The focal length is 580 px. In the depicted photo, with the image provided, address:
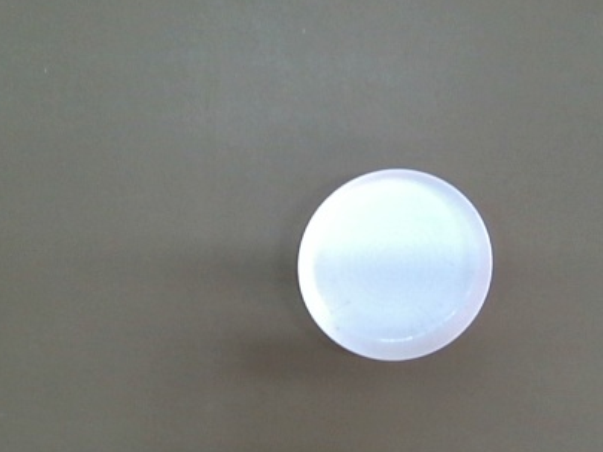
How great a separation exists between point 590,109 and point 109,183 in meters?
0.463

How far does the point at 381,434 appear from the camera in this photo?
0.582 metres

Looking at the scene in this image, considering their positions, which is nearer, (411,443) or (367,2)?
(367,2)

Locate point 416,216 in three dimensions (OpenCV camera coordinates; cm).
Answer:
(11.1, -0.9, 55.6)

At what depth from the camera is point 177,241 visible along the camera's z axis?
1.859 feet

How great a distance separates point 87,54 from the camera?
0.551 meters

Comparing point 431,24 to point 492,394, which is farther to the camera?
point 492,394

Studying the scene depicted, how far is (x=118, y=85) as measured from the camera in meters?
0.553

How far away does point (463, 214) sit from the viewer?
54.8cm

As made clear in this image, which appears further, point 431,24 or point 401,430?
point 401,430

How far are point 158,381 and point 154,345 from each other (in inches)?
1.50

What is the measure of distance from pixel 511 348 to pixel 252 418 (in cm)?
27.4

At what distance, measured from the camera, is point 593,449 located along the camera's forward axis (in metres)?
0.577

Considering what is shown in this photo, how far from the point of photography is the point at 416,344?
1.845 ft

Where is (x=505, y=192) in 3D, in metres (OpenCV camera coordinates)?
(0.197, -0.032, 0.554)

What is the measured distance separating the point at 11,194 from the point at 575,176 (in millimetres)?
544

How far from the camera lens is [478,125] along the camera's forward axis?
1.798ft

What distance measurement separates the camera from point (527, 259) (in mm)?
560

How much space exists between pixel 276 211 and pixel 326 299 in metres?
0.099

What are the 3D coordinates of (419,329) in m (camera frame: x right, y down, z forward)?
(0.118, 0.104, 0.568)

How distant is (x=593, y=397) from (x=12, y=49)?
2.174 ft
